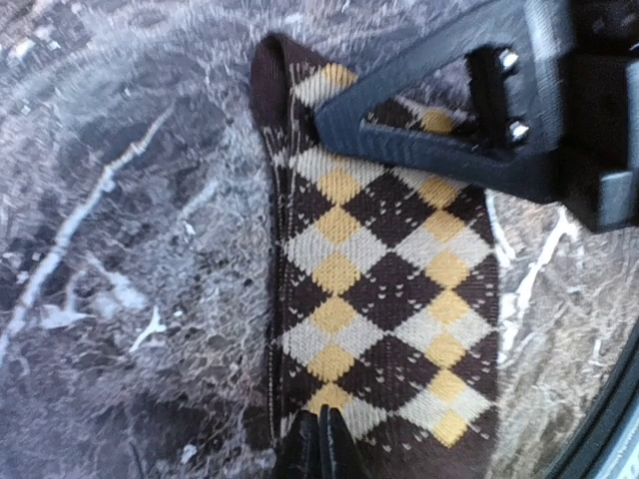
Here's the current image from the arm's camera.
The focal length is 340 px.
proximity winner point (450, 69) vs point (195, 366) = point (195, 366)
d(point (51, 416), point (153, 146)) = 10.9 centimetres
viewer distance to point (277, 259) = 11.5 centimetres
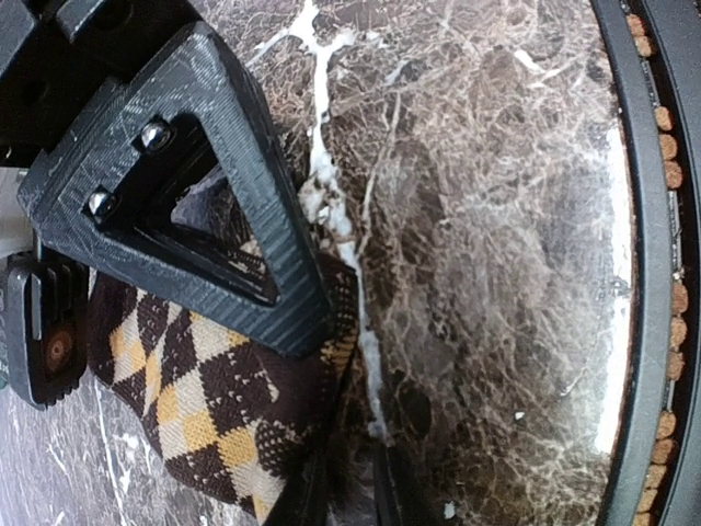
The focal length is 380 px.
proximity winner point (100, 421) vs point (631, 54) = point (631, 54)
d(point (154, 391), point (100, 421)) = 9.6 centimetres
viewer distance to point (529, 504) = 7.6 centimetres
